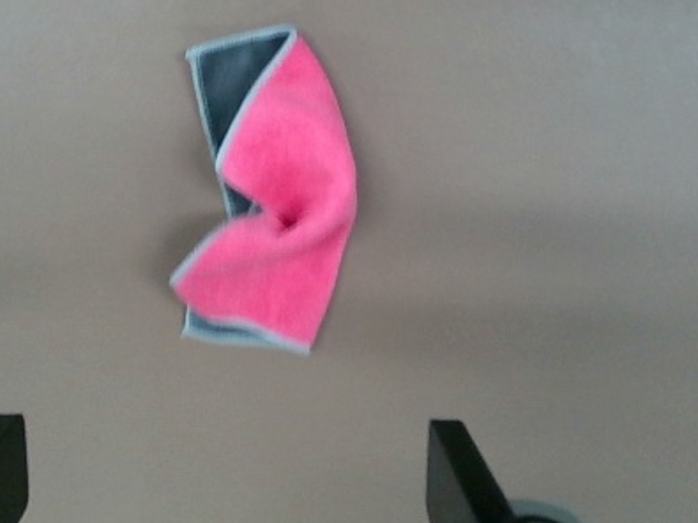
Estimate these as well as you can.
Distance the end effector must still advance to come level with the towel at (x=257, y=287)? 0.329 meters.
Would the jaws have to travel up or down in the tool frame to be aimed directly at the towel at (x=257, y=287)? Down.
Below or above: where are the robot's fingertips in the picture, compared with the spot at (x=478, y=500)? Above.
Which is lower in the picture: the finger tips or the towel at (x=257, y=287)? The finger tips.
